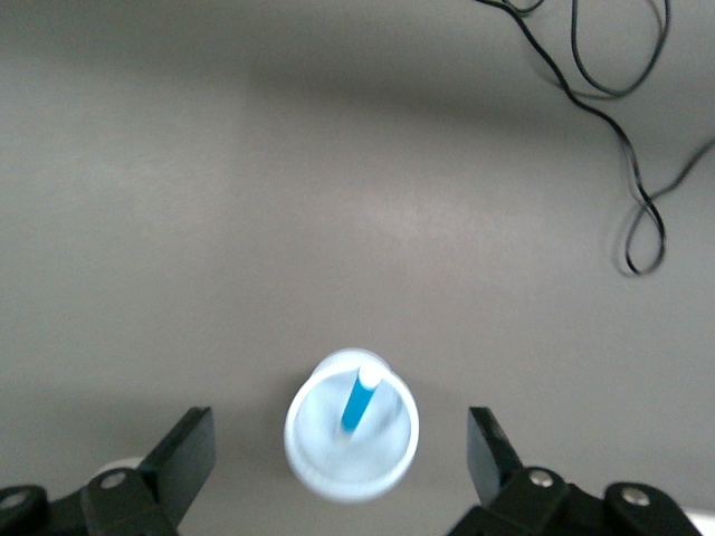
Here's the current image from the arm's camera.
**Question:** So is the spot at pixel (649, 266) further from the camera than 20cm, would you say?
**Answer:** yes

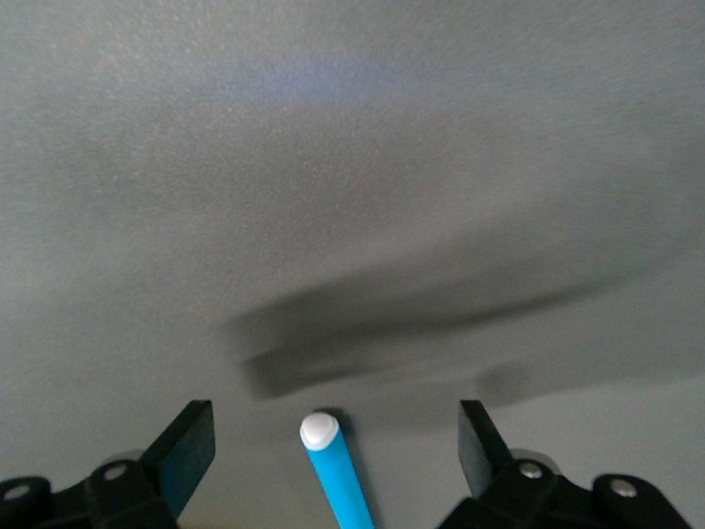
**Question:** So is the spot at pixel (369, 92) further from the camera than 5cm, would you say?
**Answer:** yes

